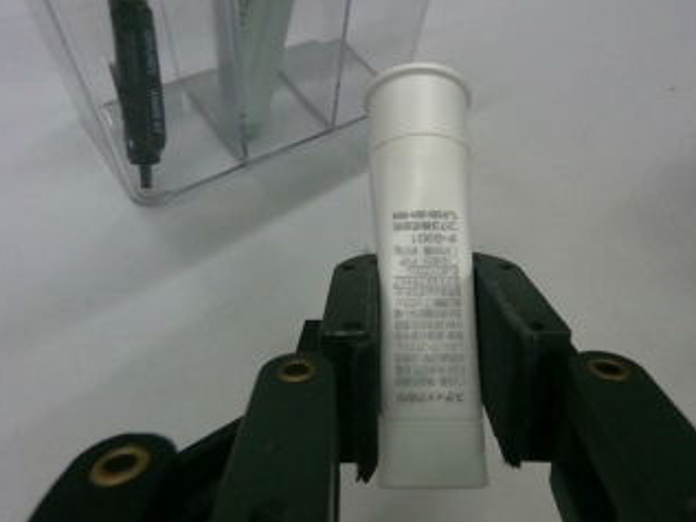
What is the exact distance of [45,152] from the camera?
0.612ft

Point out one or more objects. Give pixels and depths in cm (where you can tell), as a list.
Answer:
- clear organizer (238, 119)
- white tube (424, 284): 8.2 cm

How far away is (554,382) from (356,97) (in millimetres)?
164

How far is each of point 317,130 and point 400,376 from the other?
14.6 cm

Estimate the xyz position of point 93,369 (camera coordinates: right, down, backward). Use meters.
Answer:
(-0.075, 0.032, -0.145)

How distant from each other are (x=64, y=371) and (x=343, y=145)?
13.0 centimetres

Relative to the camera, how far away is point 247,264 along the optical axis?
0.170 m

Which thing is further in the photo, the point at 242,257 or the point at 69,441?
the point at 242,257

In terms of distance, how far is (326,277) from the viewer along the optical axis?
0.171m

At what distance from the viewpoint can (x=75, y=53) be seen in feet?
0.405

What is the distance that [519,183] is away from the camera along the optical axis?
20.7 cm

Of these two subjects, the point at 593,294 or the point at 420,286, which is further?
the point at 593,294

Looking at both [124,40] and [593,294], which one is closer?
[124,40]

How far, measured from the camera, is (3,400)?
0.139 m

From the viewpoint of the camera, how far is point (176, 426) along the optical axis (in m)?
0.139

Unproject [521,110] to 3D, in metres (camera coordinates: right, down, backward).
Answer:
(0.088, -0.076, -0.234)

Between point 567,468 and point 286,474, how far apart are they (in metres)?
0.038

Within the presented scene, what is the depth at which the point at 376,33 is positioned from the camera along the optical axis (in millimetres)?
177
